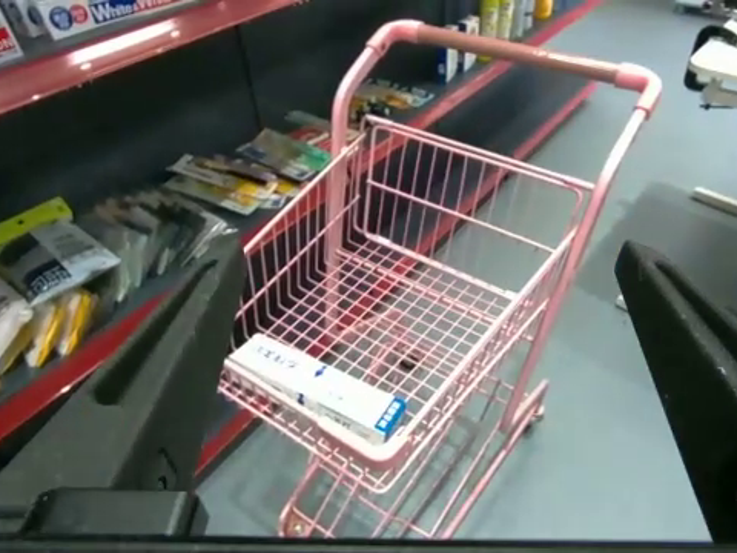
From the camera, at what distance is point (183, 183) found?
3.703ft

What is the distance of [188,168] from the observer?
3.776 ft

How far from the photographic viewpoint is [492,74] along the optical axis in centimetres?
153.3

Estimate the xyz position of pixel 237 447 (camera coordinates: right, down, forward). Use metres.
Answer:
(-0.324, 0.420, 1.247)

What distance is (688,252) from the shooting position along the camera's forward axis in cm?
170.9

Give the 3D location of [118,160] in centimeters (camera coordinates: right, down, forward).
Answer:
(-52.6, -24.4, 107.7)

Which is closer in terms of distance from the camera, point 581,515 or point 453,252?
point 581,515

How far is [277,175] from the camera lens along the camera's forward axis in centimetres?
116.1

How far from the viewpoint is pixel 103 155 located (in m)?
1.050

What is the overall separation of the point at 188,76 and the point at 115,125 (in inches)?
7.54

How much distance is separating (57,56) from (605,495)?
1313mm

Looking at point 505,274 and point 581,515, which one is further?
point 505,274

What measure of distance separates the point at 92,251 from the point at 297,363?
0.464 meters

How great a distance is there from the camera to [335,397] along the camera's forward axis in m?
0.604

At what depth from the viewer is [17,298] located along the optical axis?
0.820 meters

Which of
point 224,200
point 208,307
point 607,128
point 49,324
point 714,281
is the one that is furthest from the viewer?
point 607,128

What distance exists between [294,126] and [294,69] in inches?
5.85
